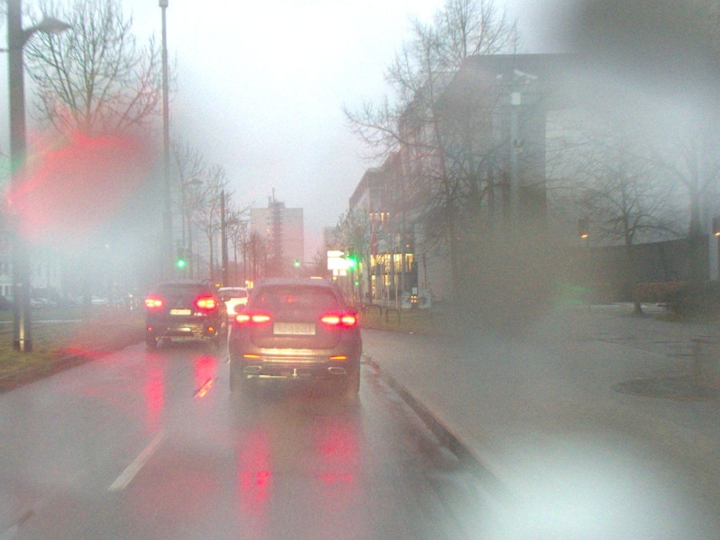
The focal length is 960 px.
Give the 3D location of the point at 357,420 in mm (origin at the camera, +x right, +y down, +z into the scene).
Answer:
(-29, 1883, 12619)

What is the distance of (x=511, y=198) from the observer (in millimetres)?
32335

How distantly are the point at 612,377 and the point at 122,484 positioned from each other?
377 inches

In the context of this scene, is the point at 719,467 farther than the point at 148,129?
No

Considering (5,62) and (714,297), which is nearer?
(5,62)

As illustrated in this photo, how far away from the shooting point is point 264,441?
41.1 feet

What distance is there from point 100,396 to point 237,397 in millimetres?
2187

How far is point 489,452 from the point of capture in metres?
8.80

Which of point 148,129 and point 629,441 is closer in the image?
point 629,441

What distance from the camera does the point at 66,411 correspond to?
11.4 meters

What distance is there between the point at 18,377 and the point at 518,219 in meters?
17.4

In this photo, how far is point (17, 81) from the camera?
18.4 metres

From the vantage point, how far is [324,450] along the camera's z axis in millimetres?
12492

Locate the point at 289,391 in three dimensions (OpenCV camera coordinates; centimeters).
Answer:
(-92, 151, 1256)

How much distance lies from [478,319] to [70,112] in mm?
14255

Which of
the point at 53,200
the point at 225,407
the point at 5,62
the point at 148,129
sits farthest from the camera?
the point at 53,200

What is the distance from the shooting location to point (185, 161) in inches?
2051

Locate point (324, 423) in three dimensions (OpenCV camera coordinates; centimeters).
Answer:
(-47, 192, 1259)

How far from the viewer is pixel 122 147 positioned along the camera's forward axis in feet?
89.4

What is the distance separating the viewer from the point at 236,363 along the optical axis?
12.6 meters

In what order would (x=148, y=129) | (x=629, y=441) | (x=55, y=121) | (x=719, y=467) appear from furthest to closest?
(x=148, y=129) → (x=55, y=121) → (x=629, y=441) → (x=719, y=467)

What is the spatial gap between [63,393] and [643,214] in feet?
89.9

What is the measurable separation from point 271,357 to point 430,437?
231 centimetres
